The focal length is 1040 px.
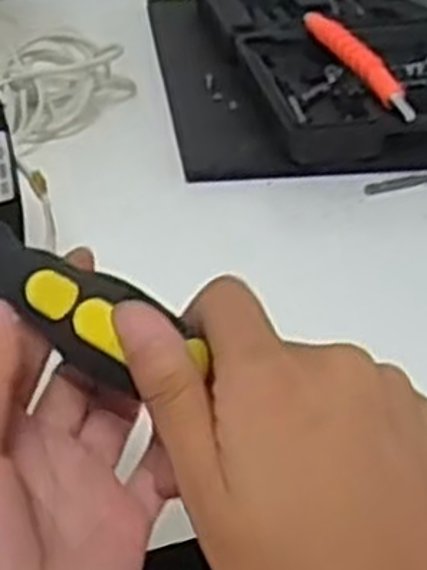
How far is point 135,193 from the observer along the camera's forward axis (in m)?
0.682

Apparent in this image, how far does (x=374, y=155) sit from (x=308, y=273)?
0.288 feet

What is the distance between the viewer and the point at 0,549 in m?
0.281

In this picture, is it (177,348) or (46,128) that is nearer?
(177,348)

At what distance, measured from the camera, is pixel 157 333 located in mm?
277

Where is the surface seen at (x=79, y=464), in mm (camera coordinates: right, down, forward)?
(-44, 60, 339)

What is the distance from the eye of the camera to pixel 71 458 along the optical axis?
338mm

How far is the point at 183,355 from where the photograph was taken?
0.908 feet

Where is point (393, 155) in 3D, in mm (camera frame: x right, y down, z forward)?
(116, -83, 699)

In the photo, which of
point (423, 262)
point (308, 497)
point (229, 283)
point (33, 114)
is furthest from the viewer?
point (33, 114)

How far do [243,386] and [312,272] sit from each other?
0.392m

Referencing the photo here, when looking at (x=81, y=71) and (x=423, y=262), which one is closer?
(x=423, y=262)

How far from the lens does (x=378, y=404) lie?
0.279m

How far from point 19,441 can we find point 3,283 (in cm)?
5.2

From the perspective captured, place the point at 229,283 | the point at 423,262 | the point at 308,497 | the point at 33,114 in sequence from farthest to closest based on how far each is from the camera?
1. the point at 33,114
2. the point at 423,262
3. the point at 229,283
4. the point at 308,497

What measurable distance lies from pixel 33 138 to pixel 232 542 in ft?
1.630

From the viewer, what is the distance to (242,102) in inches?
29.48

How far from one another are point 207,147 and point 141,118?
81 mm

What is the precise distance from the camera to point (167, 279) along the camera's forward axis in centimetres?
65.4

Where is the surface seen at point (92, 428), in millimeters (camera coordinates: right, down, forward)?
(-42, 50, 355)

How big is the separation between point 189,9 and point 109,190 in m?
0.281

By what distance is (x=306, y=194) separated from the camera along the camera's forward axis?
2.220 feet
